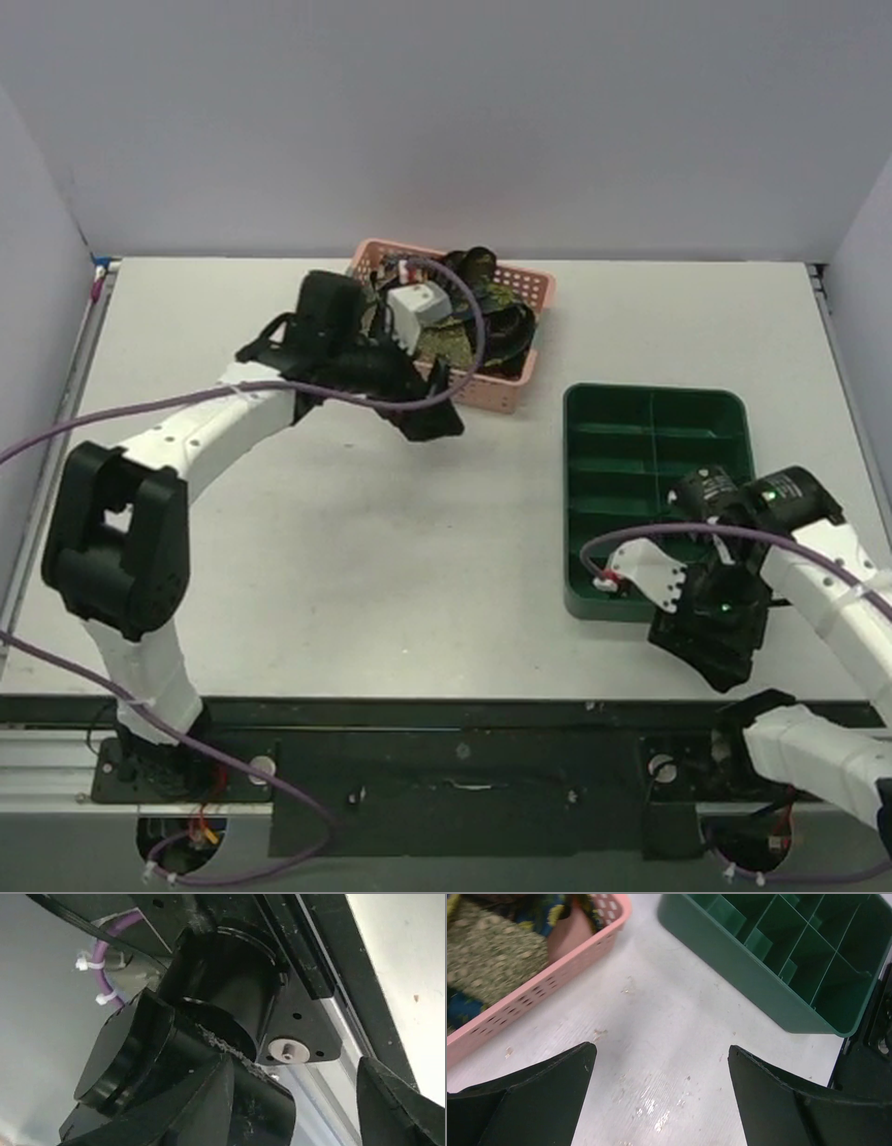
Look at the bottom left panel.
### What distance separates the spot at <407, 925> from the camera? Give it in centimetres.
I'd say 21.6 cm.

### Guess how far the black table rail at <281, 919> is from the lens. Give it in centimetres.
I'd say 23.8 cm.

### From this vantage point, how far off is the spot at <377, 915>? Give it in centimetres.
Approximately 21.7 cm.

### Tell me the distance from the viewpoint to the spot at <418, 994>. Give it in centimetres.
Roughly 24.6 cm.

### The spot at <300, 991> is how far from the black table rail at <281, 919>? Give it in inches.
It comes to 1.9 in.

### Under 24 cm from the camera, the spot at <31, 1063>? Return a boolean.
false

